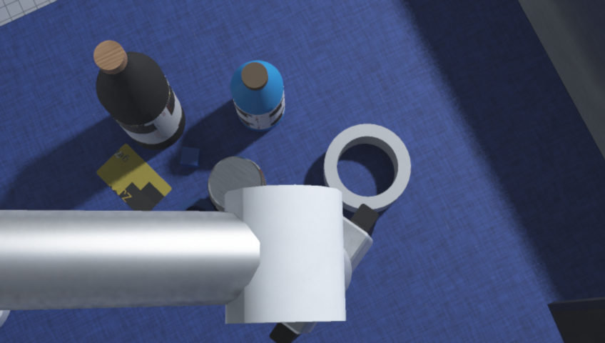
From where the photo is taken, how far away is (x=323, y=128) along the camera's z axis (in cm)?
121.5

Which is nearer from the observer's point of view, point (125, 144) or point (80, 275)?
point (80, 275)

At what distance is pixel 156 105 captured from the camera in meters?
1.030

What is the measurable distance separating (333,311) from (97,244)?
0.508 ft

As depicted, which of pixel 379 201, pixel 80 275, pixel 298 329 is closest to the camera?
pixel 80 275

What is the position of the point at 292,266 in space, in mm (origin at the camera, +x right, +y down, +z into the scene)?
(-7, 60, 591)

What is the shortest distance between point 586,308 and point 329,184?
0.348 meters

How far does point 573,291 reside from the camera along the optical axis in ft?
3.875

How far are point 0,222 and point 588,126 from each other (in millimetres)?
934

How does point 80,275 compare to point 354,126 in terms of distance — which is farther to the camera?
point 354,126

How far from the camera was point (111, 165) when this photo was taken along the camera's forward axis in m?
1.207

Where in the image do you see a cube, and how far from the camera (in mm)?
[190,157], 1187 mm

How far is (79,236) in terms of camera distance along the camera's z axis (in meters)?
0.566

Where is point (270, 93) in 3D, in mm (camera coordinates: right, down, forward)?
(-38, -91, 1088)

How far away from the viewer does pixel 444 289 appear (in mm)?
1182

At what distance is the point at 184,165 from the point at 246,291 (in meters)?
0.618

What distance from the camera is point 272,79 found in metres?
1.088

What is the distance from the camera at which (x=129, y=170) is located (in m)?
1.206
